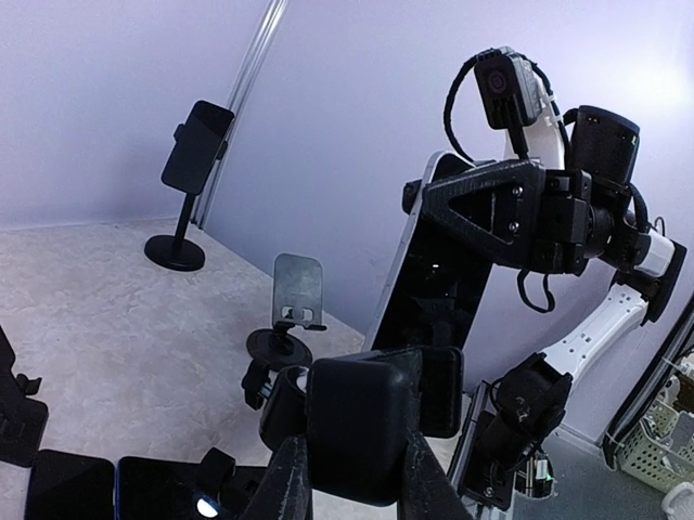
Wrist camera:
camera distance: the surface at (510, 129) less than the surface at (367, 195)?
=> yes
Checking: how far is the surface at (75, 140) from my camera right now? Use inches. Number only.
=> 20
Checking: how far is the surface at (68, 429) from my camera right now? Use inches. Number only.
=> 10
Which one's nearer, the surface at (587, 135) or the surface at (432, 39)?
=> surface at (587, 135)
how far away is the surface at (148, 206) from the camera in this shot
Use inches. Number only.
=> 29
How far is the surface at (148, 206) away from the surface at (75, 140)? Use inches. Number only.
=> 9
